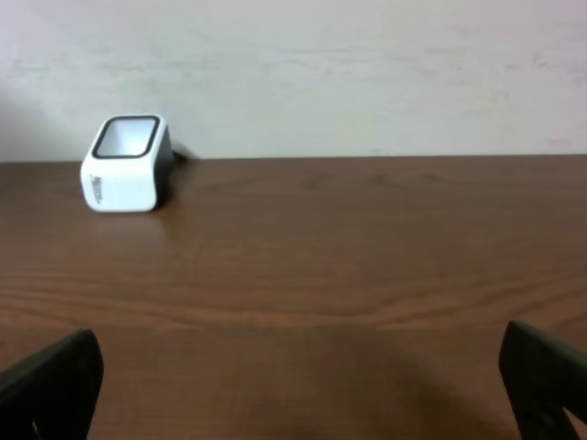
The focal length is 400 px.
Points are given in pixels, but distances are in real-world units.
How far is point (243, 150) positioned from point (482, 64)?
353mm

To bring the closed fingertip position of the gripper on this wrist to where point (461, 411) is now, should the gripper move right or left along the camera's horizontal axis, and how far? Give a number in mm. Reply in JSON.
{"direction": "right", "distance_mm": 108}

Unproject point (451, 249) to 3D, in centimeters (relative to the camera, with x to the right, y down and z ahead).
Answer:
(15.9, 3.0, 39.7)

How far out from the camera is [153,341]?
1.016ft

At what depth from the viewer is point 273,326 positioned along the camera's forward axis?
0.319 metres

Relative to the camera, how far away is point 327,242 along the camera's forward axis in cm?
41.4

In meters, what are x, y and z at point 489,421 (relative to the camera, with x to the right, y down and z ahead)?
(0.123, 0.126, 0.246)

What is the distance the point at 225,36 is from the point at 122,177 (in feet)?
0.751

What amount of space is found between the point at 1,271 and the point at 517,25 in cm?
65.8

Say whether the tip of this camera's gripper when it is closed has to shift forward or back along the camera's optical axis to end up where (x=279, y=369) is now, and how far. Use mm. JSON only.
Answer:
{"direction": "forward", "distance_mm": 190}

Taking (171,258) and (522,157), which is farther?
(522,157)

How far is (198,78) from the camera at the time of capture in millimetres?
548

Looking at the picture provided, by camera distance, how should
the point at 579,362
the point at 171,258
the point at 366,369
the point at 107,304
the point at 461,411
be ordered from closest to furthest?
1. the point at 579,362
2. the point at 461,411
3. the point at 366,369
4. the point at 107,304
5. the point at 171,258

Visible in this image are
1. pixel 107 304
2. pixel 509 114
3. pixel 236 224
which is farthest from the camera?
pixel 509 114

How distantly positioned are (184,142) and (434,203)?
0.371 meters

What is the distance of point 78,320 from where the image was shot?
0.331 metres

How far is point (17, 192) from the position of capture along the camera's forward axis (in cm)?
53.9

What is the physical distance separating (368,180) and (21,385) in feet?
1.612

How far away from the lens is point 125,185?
1.511 ft

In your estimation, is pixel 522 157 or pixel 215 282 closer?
pixel 215 282

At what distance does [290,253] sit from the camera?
40.2 cm

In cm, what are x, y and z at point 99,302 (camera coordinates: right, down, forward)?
(-17.1, 7.3, 35.0)

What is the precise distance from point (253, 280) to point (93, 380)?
27.6 centimetres

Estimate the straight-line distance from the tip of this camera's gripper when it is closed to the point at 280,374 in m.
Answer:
0.200

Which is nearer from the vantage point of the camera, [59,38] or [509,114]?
[59,38]

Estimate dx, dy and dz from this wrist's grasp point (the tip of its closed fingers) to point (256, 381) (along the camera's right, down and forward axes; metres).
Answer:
(-0.026, 0.078, 0.181)

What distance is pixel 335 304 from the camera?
33.8cm
